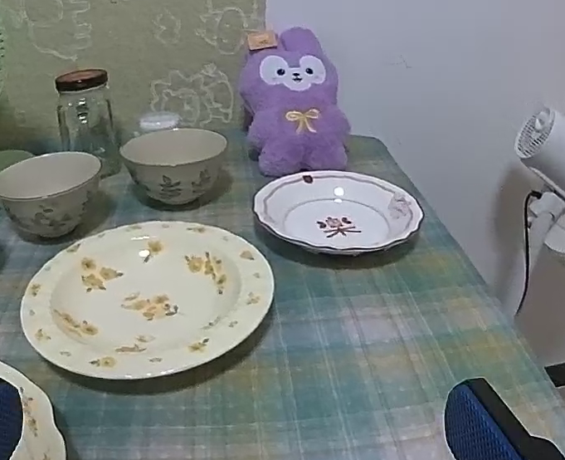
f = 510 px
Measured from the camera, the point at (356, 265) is 48.9 centimeters away.
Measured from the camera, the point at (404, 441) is 31.0 centimeters away.
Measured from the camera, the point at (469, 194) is 90.4 centimeters away.
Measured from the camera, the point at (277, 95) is 65.7 centimeters away.
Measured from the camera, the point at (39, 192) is 54.2 centimeters away.
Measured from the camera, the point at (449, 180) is 88.4 centimeters away.
